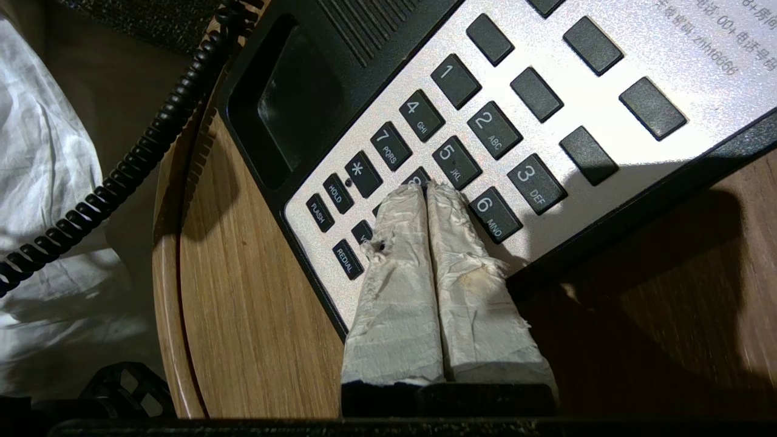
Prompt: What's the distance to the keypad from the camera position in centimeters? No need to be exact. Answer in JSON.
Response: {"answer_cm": 12}

